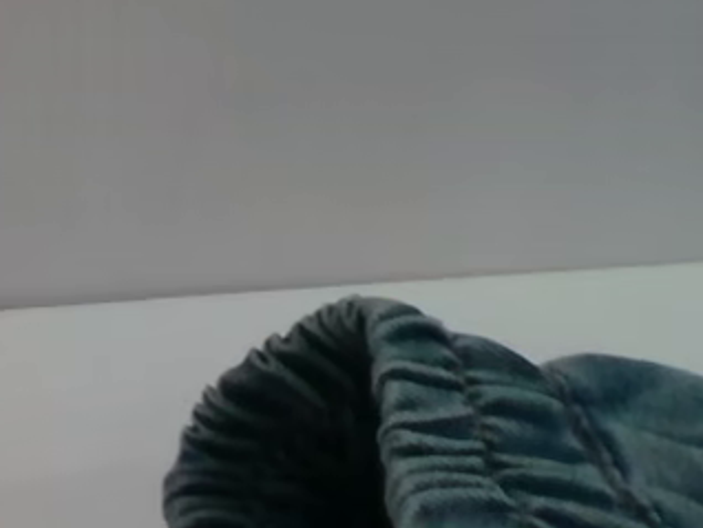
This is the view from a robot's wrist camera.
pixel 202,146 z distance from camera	39.7 centimeters.
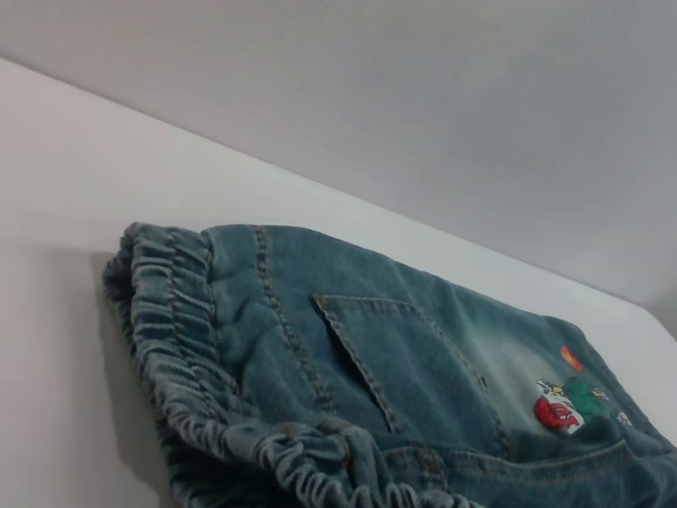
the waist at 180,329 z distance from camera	27.1 centimeters.
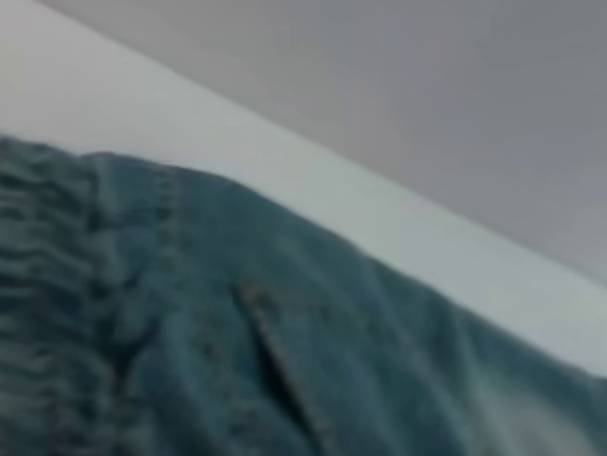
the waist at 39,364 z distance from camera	29.2 centimeters.
